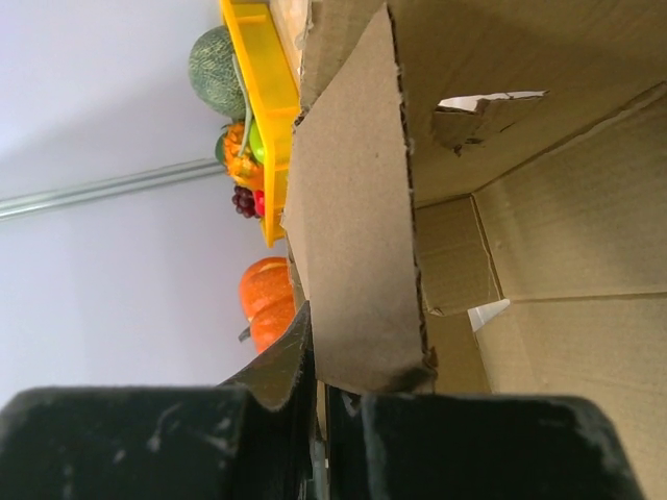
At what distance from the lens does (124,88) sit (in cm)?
63.2

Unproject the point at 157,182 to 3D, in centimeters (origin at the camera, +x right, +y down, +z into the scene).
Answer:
(-37.8, -15.2, 87.5)

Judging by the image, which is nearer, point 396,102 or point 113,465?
point 113,465

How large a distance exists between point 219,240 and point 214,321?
173mm

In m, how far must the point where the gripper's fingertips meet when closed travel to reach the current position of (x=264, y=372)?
0.066

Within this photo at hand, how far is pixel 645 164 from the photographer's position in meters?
0.122

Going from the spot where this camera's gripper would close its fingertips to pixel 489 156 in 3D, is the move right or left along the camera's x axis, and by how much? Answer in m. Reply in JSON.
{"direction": "right", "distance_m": 0.063}

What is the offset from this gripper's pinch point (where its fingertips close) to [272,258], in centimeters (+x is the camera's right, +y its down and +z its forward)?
(-10.1, -1.1, 55.4)

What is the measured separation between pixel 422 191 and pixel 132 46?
0.564 metres

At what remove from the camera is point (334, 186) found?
0.082 metres

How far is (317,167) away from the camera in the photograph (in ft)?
0.288

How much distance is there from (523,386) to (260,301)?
494mm

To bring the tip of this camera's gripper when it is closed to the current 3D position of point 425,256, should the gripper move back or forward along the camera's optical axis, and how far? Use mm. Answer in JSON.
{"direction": "forward", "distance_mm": 47}

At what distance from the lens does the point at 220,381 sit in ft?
2.625

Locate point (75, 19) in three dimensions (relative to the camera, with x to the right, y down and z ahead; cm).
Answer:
(-32.1, -29.1, 50.2)

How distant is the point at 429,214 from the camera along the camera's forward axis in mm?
198

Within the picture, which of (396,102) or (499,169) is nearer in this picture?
(396,102)

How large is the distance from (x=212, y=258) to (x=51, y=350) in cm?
34.3

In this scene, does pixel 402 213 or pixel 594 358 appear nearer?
pixel 402 213

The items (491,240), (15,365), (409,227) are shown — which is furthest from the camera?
(15,365)

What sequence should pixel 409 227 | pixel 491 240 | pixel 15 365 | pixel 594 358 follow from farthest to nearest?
pixel 15 365, pixel 491 240, pixel 594 358, pixel 409 227

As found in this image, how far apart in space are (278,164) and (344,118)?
17.76 inches

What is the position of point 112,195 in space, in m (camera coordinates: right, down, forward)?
(-0.470, -0.124, 0.861)

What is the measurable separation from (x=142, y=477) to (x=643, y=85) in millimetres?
150

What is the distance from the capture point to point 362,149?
2.90 inches

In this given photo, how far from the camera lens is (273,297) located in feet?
2.119

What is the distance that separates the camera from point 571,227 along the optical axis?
152 mm
